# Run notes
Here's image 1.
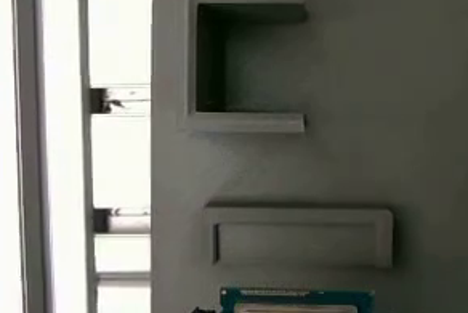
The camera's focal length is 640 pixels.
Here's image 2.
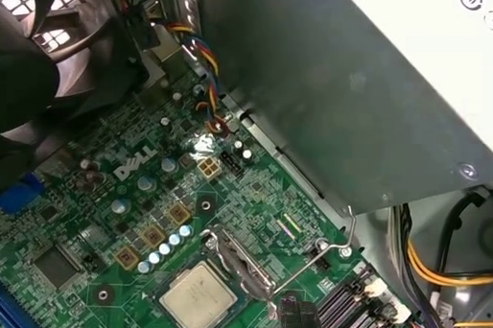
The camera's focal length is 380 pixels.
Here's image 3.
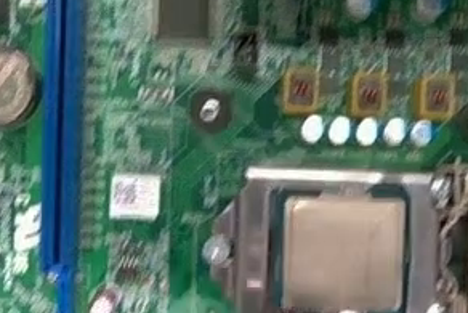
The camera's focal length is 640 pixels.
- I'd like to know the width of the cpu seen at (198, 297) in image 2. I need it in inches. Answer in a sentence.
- To grasp the cpu seen at (198, 297) in image 2, the gripper must open about 1.3 inches.
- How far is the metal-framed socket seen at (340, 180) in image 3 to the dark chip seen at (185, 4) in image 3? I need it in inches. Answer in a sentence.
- From the metal-framed socket seen at (340, 180) in image 3 to the dark chip seen at (185, 4) in image 3 it is 2.5 inches.
